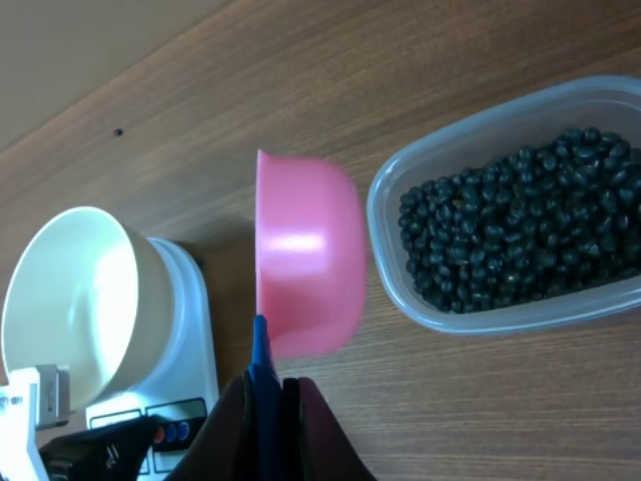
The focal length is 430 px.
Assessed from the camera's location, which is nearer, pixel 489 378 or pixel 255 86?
pixel 489 378

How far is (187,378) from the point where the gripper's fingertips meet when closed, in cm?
29.3

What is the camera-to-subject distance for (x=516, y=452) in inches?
10.94

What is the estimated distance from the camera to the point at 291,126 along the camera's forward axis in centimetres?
40.3

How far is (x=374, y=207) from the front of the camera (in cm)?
27.0

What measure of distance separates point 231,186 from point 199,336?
0.145 m

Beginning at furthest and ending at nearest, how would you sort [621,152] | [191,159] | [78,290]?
1. [191,159]
2. [78,290]
3. [621,152]

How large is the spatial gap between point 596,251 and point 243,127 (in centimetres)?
31.2

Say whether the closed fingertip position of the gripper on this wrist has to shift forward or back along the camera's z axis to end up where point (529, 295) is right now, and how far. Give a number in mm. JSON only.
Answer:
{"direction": "forward", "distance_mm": 152}

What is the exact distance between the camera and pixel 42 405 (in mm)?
266

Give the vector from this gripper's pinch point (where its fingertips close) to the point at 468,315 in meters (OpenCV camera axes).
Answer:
(0.089, 0.006, 0.147)

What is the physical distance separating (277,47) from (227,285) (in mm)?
243

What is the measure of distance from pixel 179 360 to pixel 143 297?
3.44 inches

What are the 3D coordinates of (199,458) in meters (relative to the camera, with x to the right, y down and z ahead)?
(-0.017, 0.031, 0.059)

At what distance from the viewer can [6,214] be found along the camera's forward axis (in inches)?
22.54

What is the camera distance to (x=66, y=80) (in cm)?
52.7

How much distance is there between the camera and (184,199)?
43.6cm

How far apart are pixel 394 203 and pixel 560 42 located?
0.173 m

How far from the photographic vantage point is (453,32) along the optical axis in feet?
1.178

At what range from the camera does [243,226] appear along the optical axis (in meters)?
0.398

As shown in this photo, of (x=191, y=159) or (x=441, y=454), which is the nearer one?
(x=441, y=454)

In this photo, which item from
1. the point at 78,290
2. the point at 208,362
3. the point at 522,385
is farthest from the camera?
the point at 78,290

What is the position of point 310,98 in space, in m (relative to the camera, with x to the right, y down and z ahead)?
(-0.010, -0.132, 0.402)

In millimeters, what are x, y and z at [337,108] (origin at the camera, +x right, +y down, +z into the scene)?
(14, -117, 387)

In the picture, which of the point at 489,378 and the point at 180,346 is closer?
the point at 489,378

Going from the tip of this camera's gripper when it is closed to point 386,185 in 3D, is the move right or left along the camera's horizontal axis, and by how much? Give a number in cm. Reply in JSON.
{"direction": "right", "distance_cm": 5.1}

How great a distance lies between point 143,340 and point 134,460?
0.104m
